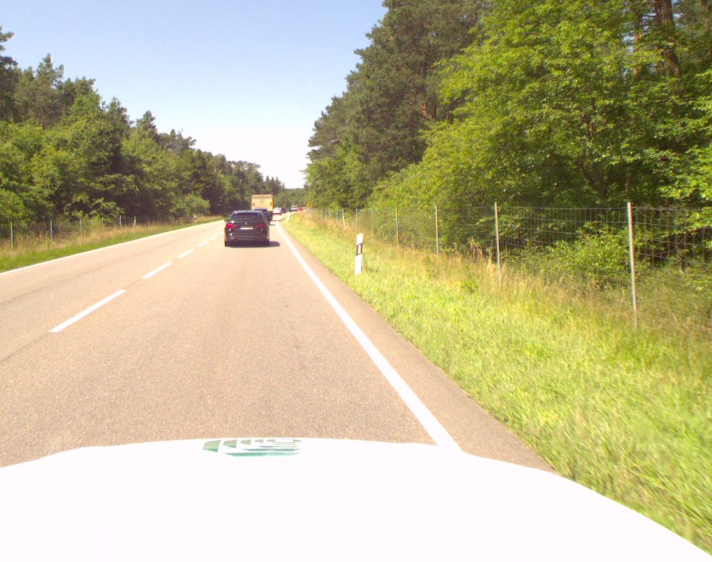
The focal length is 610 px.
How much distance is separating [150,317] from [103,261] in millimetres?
10633

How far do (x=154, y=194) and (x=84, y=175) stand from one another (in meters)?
12.0

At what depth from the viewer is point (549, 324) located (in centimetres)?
830

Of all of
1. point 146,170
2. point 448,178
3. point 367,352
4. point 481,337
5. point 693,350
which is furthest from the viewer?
point 146,170

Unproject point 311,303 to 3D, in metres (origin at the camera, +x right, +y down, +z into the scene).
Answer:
(-0.78, 0.34, 9.98)

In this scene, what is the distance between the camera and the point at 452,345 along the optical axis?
22.1ft

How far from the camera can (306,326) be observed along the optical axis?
26.5 ft

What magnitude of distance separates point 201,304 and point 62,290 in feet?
11.3

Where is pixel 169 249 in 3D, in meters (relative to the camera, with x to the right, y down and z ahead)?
(-7.43, -1.19, 23.35)

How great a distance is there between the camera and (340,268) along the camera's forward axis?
47.2 ft

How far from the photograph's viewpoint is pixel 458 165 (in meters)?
21.3

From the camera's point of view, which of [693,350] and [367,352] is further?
[367,352]

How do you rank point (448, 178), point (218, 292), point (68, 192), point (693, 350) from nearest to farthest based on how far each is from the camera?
point (693, 350) < point (218, 292) < point (448, 178) < point (68, 192)

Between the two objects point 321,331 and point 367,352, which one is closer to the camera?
point 367,352

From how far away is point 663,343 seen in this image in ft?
22.4

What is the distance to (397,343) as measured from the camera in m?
7.23

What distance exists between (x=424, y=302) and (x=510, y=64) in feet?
29.6

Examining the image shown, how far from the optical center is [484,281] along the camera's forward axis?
11282 millimetres

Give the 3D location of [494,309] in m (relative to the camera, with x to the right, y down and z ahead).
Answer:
(1.90, 0.36, 9.49)

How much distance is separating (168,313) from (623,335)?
573 centimetres

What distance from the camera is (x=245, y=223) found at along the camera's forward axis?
2308 centimetres

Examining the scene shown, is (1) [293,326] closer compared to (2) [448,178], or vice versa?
(1) [293,326]

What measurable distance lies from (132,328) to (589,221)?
11918mm
